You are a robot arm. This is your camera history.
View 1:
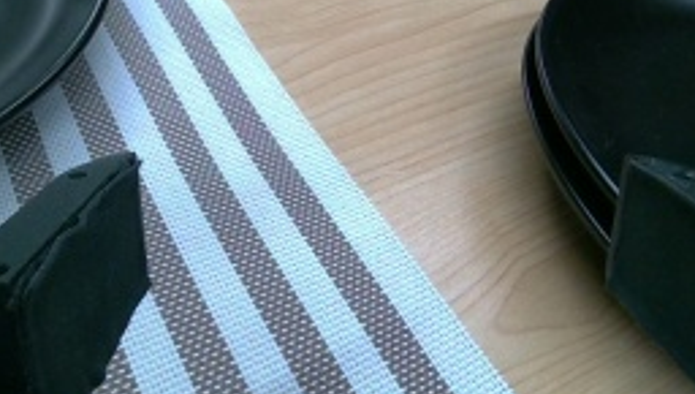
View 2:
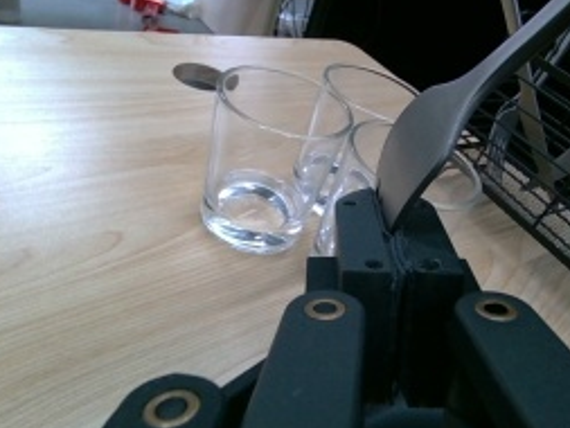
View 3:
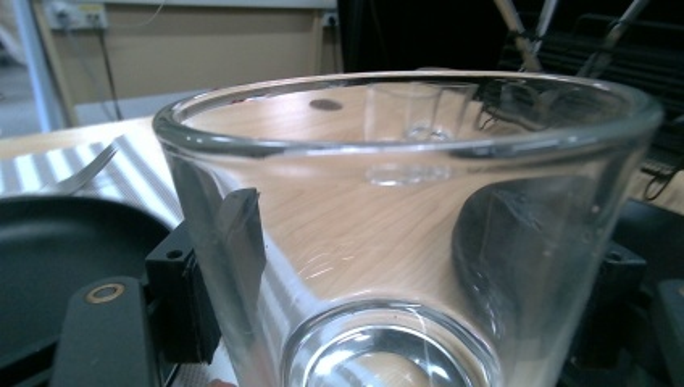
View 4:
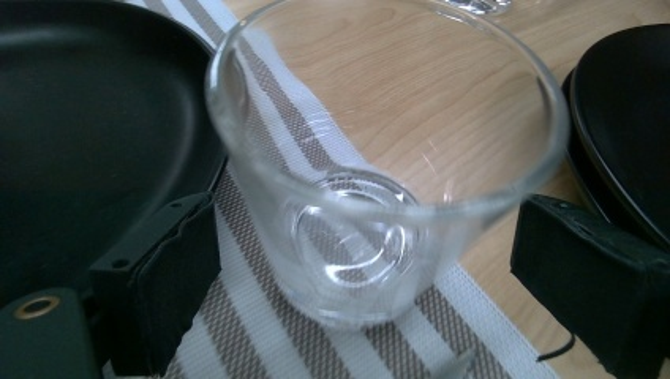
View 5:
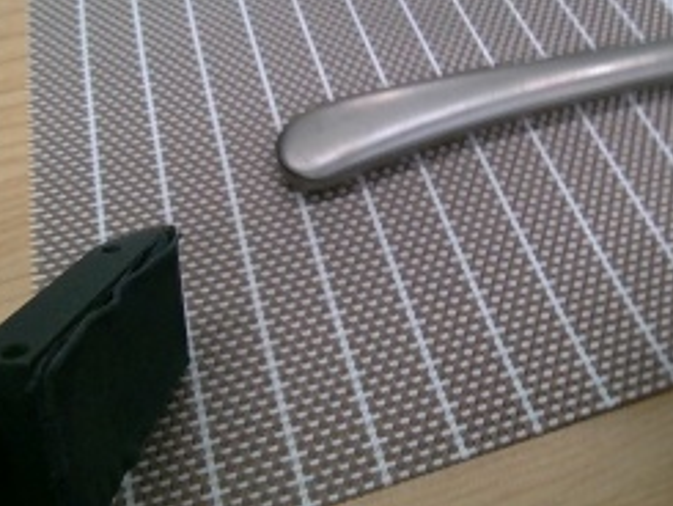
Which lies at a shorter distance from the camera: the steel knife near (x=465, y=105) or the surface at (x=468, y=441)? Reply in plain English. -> The closer one is the surface at (x=468, y=441).
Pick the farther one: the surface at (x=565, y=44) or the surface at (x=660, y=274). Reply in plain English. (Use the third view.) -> The surface at (x=565, y=44), I'd say.
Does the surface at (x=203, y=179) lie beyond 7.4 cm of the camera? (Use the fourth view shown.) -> Yes.
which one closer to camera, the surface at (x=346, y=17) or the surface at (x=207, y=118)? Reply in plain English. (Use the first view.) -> It looks like the surface at (x=207, y=118) is nearer.
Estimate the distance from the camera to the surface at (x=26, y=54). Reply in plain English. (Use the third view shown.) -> Maybe 120.7 cm.
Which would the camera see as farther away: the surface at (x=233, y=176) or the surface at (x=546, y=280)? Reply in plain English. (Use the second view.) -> The surface at (x=546, y=280), it's more distant.
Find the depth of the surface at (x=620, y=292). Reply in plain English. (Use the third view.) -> The camera is 7.1 cm from the surface at (x=620, y=292).
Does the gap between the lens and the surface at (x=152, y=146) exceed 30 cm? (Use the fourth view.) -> No.
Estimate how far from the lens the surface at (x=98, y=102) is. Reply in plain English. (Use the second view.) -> I'd estimate 36.3 cm.
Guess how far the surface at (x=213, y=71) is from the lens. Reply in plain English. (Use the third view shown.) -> About 159.8 cm.
